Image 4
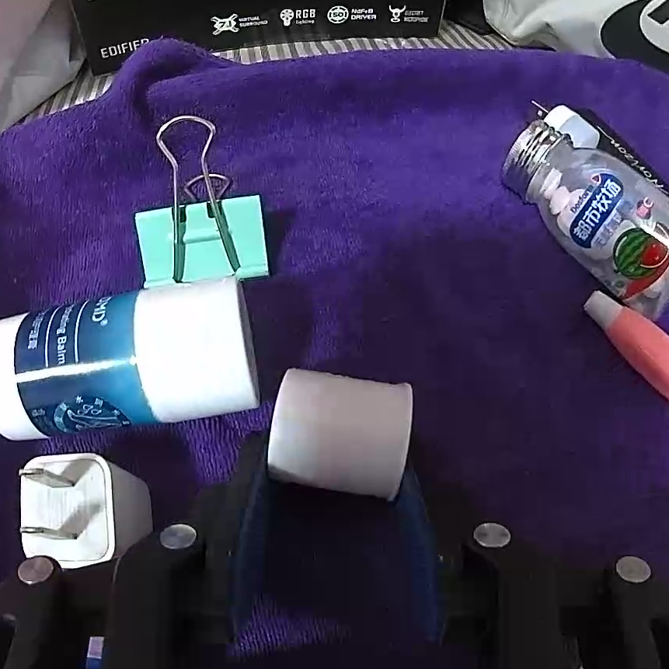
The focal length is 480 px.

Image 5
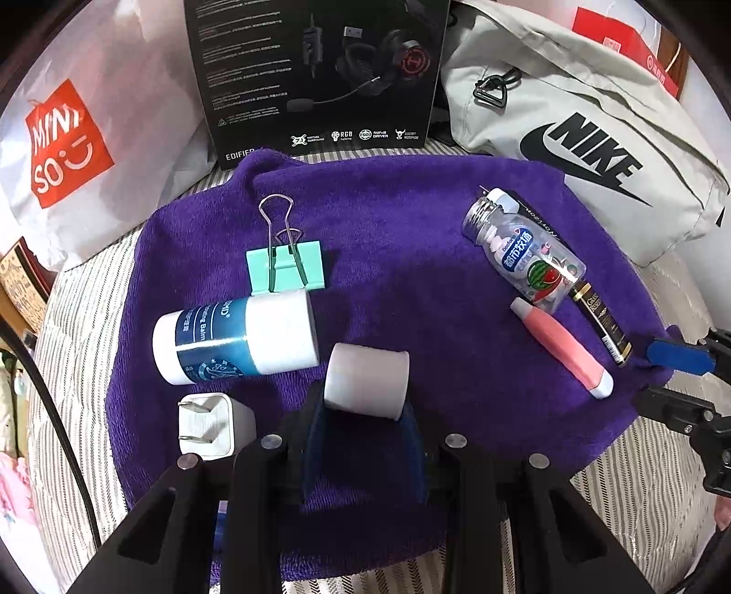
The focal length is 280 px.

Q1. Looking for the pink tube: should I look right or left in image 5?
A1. right

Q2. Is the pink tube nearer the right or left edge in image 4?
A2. right

